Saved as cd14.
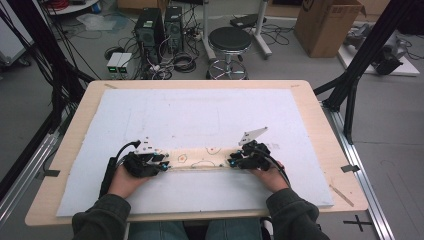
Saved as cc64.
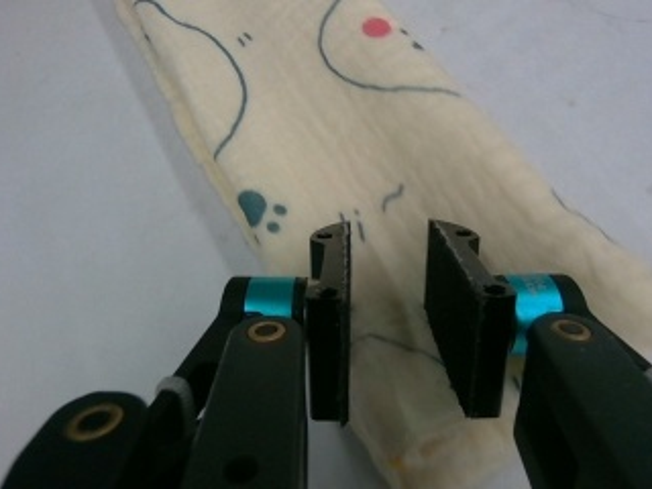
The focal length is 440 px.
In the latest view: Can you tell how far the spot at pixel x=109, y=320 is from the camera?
~12.3 cm
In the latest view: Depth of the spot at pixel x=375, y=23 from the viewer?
~15.4 cm
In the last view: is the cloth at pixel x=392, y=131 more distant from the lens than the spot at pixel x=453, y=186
Yes
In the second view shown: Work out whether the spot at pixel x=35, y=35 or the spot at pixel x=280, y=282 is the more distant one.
The spot at pixel x=35, y=35
